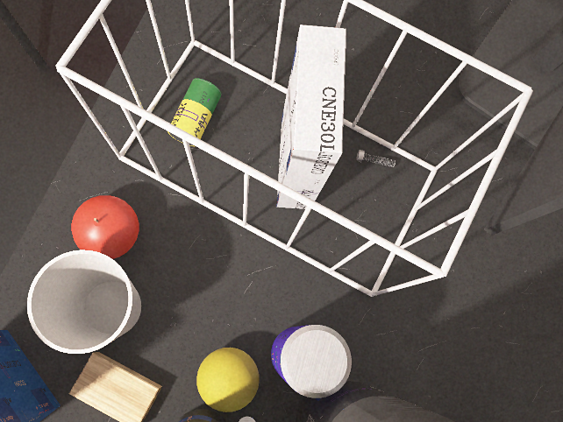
d(the bolt at 374,158, the block at 116,390):
13.3 inches.
camera depth of the block at 116,390:
19.0 inches.
viewer distance to the bolt at 374,158:
22.3 inches.
